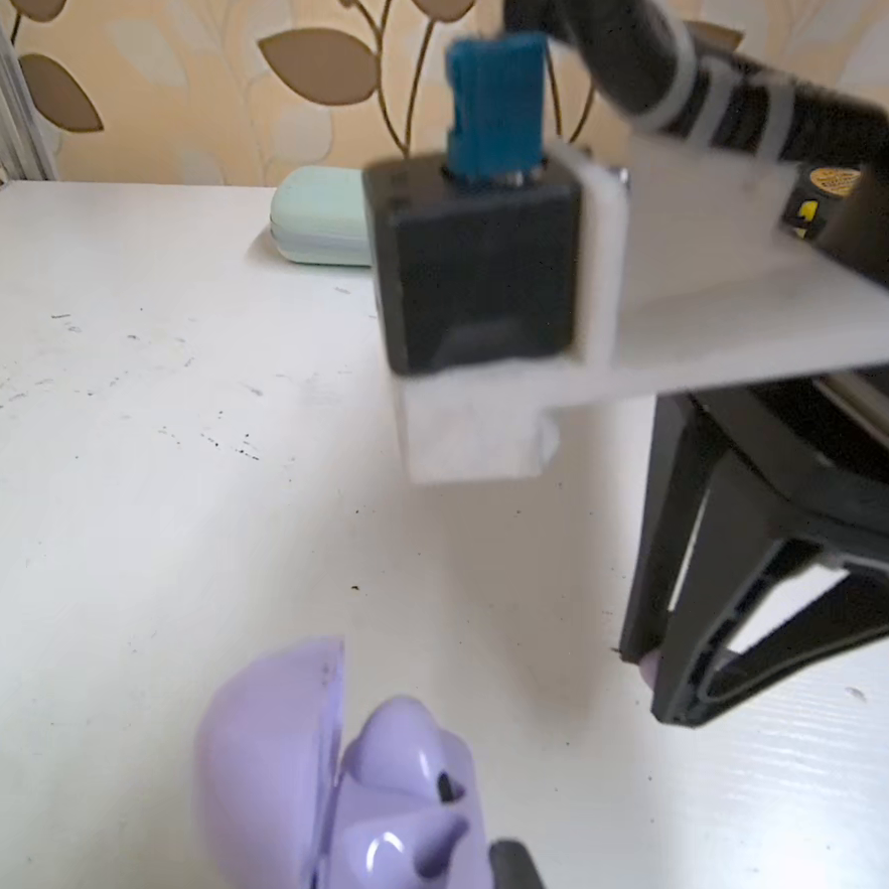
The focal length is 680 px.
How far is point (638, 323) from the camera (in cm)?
11.6
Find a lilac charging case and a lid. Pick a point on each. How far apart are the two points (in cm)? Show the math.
Lilac charging case: pixel (344, 839), depth ≈ 7.8 cm
Lid: pixel (271, 726), depth ≈ 8.5 cm
Difference across the image ≈ 1.4 cm
Depth difference = 8.5 - 7.8 = 0.7 cm
Distance = √(difference across the image² + depth difference²) = √(1.4² + 0.7²) = 1.6 cm
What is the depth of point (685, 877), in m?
0.205
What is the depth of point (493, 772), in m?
0.230
